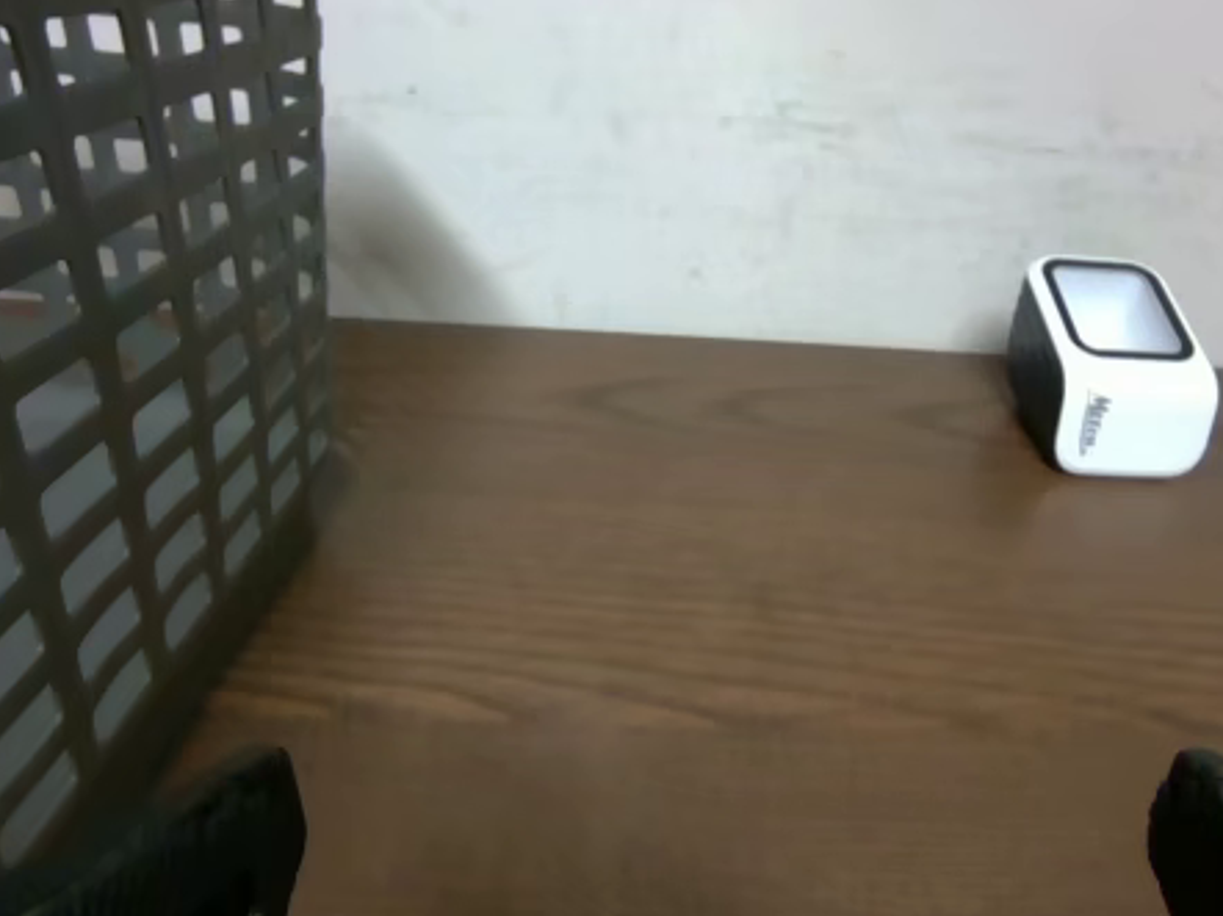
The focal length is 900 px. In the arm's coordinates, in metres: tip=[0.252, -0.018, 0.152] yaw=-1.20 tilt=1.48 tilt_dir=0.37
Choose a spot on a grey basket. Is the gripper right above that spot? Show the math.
Grey basket: at (78, 228)
Going straight down, the gripper lands: below the picture
Gap right in the picture ≈ -0.144 m
Gap up in the picture ≈ 0.130 m
Picture right, in the arm's axes = (cos(yaw), sin(yaw)) = (cos(-1.20), sin(-1.20)) = (0.362, -0.932)
Picture up, in the arm's axes = (-sin(yaw), cos(yaw)) = (0.932, 0.362)
Move = gap right · picture right + gap up · picture up = -0.144 · (0.362, -0.932) + 0.130 · (0.932, 0.362) = (0.069, 0.181) m
New position = tip + move = (0.252, -0.018) + (0.069, 0.181) = (0.321, 0.163) m
Length of the move = √(0.069² + 0.181²) = 0.194 m
Lined up (within 0.02 m)? 0.194 ≥ 0.02, so no
